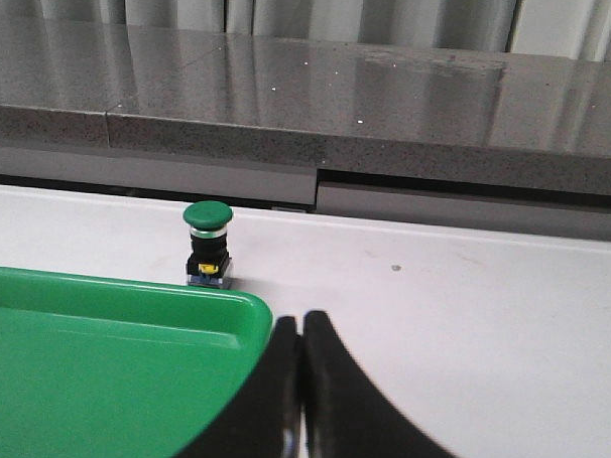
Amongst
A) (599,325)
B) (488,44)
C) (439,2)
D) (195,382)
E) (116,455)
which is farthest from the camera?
(488,44)

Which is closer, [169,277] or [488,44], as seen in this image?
[169,277]

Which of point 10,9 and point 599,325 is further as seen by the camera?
point 10,9

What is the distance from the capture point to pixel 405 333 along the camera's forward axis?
39.1 centimetres

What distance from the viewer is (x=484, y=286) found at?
45.2cm

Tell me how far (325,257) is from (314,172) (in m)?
0.105

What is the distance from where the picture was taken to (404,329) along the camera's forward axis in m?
0.396

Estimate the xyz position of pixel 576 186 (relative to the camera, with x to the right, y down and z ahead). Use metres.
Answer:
(0.268, -0.042, 0.500)

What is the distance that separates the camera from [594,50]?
1.017 meters

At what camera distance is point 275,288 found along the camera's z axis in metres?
0.431

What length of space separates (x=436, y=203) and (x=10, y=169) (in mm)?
483

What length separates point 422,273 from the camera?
466 millimetres

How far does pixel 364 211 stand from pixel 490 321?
19.2cm

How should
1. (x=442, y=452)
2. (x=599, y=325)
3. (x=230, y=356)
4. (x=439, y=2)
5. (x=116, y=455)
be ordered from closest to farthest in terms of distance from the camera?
(x=442, y=452)
(x=116, y=455)
(x=230, y=356)
(x=599, y=325)
(x=439, y=2)

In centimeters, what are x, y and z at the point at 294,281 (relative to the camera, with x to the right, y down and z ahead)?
(-0.9, 4.7, 44.2)

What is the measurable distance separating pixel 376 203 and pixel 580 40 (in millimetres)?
743

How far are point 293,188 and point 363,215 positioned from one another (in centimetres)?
8.4

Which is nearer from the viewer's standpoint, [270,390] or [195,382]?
[270,390]

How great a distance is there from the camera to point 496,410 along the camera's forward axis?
0.333 meters

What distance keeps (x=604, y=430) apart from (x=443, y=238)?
9.31 inches

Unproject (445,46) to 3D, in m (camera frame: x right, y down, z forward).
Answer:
(0.284, -0.372, 1.014)

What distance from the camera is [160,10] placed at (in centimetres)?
103.0

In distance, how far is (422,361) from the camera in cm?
36.6
